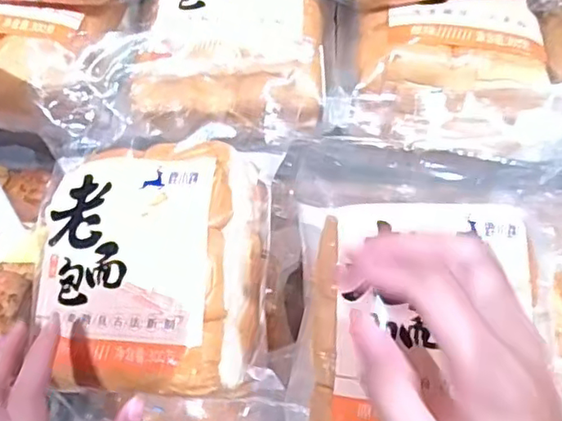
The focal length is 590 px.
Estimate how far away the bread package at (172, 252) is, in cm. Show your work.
Edges: (160, 143), (160, 393)
True span ~ 17.3 cm
Span in the image = 393 - 143 = 250 px
Depth = focal length * true span / span in the image = 590 * 17.3 / 250 = 40.8 cm
